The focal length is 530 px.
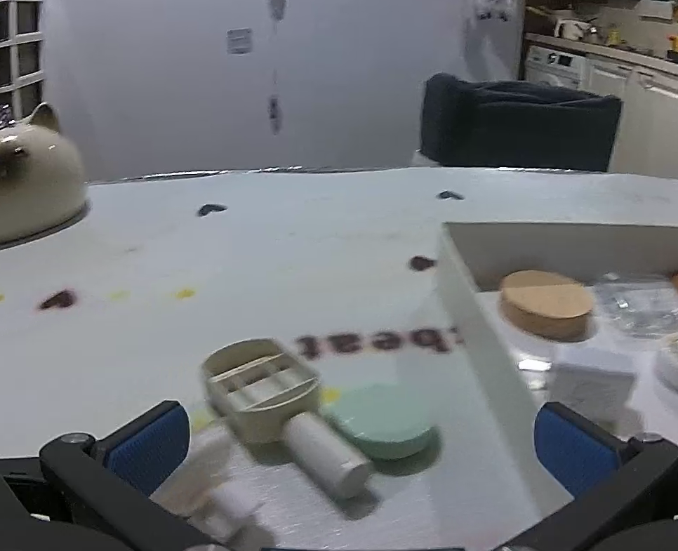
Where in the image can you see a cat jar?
(9, 183)

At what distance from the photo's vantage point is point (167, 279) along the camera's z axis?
388 mm

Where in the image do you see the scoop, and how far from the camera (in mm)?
(286,408), 239 mm

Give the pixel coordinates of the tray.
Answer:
(462, 320)

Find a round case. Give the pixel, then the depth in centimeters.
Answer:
(388, 418), 24.4 centimeters

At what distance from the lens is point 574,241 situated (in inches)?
14.88

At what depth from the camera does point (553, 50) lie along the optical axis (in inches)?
105.79

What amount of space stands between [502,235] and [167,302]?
0.246 m

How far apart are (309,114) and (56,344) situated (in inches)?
38.04

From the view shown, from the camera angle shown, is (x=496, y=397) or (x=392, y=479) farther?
(x=496, y=397)

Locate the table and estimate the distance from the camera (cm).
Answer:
(83, 278), 38.7 cm

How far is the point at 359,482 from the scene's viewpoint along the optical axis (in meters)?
0.214

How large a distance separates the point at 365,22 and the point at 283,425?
1.068 m

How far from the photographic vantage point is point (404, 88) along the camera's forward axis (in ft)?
3.828

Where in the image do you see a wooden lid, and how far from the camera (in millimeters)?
(547, 304), 330 millimeters

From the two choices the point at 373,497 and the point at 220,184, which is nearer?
the point at 373,497

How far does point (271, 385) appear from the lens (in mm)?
272

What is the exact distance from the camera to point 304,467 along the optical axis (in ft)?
0.770

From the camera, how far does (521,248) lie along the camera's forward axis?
1.228 feet

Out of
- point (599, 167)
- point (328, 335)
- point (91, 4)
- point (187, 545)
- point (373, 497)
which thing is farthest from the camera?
point (91, 4)

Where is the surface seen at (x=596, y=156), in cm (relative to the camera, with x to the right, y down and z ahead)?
(45.3, -21.3, 83.2)

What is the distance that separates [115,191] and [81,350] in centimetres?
30.9

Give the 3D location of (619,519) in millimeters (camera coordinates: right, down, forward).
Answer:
(43, 37, 66)
